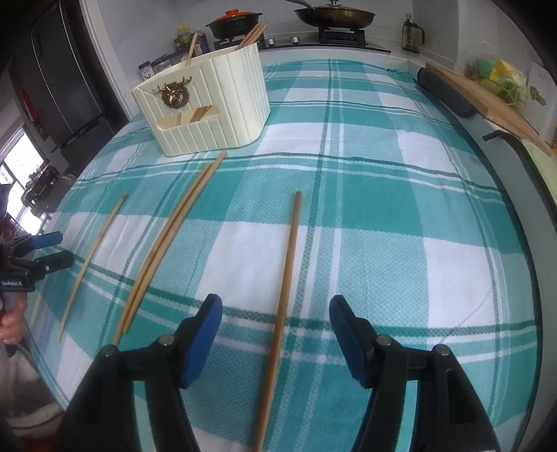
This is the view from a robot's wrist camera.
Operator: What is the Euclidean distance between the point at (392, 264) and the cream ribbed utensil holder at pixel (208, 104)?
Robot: It comes to 24.4 cm.
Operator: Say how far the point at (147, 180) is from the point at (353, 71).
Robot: approx 54.8 cm
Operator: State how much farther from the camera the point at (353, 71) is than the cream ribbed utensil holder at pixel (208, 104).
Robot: Around 20.5 cm deeper.
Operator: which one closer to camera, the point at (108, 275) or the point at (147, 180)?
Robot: The closer one is the point at (108, 275).
